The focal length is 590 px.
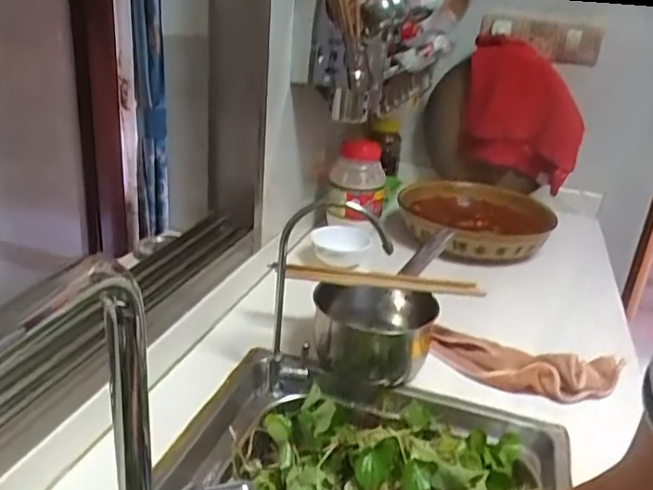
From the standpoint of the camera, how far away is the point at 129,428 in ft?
1.347

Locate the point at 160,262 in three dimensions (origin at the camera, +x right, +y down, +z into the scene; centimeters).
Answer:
(-21.9, 2.3, 78.5)

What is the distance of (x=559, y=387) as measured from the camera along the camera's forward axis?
2.464 feet

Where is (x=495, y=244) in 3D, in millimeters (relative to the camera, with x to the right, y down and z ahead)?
(310, -1, 1087)

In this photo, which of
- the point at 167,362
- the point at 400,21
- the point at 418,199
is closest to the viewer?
the point at 167,362

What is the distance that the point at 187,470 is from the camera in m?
0.628

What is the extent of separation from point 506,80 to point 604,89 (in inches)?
9.09

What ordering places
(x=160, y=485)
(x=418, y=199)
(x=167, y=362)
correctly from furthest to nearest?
1. (x=418, y=199)
2. (x=167, y=362)
3. (x=160, y=485)

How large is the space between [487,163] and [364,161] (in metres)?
0.377

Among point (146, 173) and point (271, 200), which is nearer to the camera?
point (271, 200)

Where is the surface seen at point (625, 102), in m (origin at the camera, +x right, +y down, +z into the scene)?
(0.690, -0.328, 1.368)

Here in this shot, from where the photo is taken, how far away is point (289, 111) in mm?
1024

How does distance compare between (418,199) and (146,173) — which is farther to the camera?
(146,173)

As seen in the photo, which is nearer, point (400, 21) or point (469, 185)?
point (400, 21)

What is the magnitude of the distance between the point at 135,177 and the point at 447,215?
3.681 ft

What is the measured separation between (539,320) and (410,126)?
580 millimetres

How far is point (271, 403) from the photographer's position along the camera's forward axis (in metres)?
0.756

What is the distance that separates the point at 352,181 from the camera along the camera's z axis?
117.5 cm

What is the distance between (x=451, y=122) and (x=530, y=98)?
0.179 meters

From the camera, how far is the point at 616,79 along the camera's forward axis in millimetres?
1342

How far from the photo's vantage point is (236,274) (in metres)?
0.891

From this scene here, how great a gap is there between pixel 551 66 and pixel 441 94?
0.807ft

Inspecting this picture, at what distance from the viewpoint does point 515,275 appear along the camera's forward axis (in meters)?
1.424
